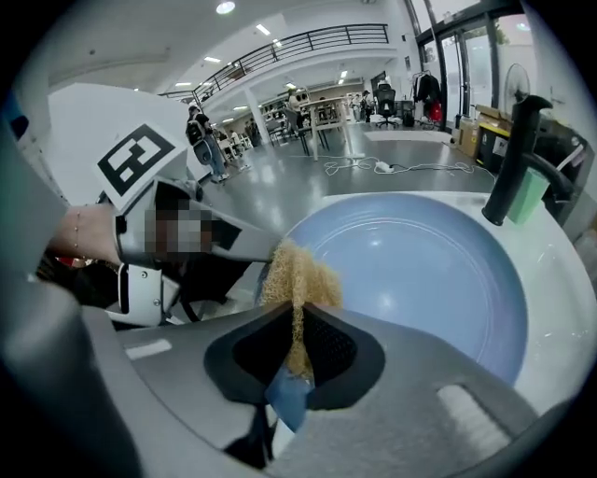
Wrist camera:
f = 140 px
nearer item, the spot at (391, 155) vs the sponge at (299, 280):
The sponge at (299, 280)
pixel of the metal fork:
Not found
